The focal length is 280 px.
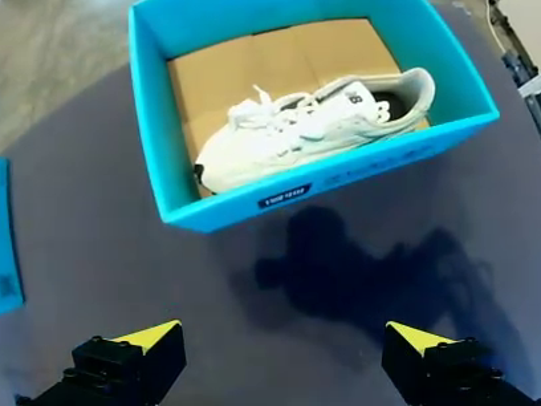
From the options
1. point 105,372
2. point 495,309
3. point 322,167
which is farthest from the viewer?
point 495,309

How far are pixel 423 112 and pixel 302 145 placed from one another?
0.476 ft

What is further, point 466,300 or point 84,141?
point 84,141

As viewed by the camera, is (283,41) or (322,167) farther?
(283,41)

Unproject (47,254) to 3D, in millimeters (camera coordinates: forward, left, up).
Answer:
(360, 385, -77)

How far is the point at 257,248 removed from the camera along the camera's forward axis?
35.2 centimetres

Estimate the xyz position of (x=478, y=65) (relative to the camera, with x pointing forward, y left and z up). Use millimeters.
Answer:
(398, -409, 290)

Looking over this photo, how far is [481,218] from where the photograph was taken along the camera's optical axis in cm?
34.9

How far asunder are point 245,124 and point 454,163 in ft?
1.044

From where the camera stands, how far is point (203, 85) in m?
0.386

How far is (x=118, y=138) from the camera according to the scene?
385mm

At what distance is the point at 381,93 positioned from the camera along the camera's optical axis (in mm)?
314

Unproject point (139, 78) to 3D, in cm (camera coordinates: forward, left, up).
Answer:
(24.5, 13.5, 12.9)

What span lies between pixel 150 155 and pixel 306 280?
0.779 ft

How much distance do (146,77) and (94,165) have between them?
0.644 ft

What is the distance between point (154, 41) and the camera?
0.336 metres

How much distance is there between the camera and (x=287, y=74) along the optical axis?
387 millimetres

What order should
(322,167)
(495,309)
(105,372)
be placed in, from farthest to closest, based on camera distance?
(495,309) → (322,167) → (105,372)

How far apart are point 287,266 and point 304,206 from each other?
3.14 inches

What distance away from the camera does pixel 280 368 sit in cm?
32.5

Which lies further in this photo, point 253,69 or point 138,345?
point 253,69

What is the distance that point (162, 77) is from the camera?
34.3 cm

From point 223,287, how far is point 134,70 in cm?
28.0
